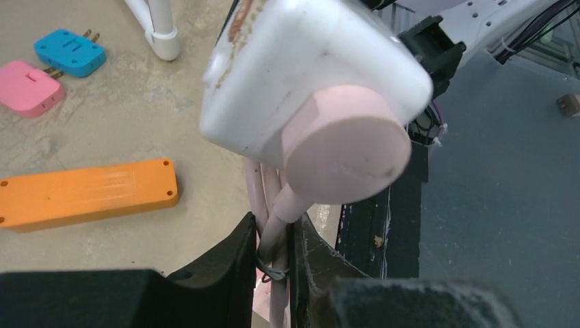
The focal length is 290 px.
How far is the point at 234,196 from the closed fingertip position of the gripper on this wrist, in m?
0.23

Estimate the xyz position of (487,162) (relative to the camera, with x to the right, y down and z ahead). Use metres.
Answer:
(0.327, -0.007, 0.495)

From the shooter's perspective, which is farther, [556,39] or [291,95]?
[556,39]

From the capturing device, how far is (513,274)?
41.3cm

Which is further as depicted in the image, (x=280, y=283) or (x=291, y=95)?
(x=280, y=283)

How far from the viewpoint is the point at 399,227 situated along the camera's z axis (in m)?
0.40

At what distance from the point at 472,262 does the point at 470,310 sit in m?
0.45

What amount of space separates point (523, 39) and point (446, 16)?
0.39 m

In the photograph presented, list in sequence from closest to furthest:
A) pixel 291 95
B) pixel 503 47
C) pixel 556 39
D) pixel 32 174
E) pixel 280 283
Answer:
pixel 291 95 < pixel 280 283 < pixel 32 174 < pixel 503 47 < pixel 556 39

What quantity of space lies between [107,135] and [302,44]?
14.29 inches

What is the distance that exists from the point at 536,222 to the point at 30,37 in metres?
0.78

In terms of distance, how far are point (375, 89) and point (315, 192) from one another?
34 millimetres

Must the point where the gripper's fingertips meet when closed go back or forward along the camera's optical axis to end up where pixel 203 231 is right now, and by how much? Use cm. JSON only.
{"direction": "forward", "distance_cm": 18.7}

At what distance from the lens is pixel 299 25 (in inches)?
2.76

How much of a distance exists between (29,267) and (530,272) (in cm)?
61.7

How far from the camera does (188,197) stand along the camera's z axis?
13.70 inches

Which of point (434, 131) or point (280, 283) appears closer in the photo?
point (280, 283)

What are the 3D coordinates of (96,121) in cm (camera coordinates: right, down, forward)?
(-24.4, -5.5, 35.7)

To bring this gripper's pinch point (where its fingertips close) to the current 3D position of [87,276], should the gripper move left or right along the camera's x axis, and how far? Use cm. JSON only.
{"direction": "left", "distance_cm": 1.6}

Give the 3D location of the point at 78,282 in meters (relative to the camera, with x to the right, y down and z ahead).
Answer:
(-0.025, 0.013, 0.033)

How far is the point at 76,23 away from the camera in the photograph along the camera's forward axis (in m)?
0.41

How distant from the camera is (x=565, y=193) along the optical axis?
0.51 m

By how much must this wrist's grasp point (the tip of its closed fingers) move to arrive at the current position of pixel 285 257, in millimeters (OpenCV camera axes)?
(4, 16, -19)

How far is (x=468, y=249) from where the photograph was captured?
410 millimetres

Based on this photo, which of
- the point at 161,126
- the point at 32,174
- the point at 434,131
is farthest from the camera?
the point at 434,131

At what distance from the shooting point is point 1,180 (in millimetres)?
278

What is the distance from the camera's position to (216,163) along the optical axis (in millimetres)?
375
